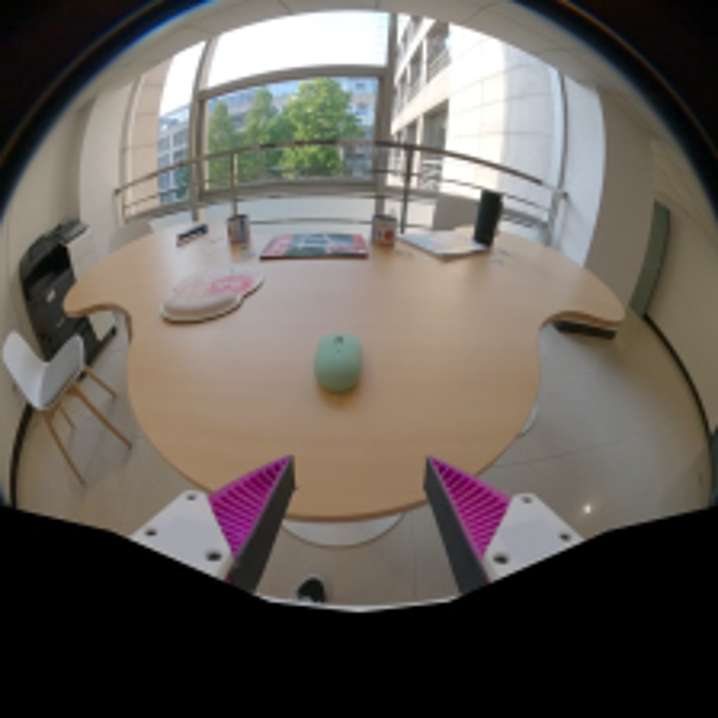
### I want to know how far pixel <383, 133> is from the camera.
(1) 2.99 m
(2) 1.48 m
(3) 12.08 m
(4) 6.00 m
(2) 1.48 m

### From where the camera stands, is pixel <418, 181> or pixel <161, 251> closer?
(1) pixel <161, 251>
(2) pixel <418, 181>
(1) pixel <161, 251>

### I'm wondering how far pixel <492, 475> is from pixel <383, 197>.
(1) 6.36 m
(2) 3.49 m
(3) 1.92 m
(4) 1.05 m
(3) 1.92 m

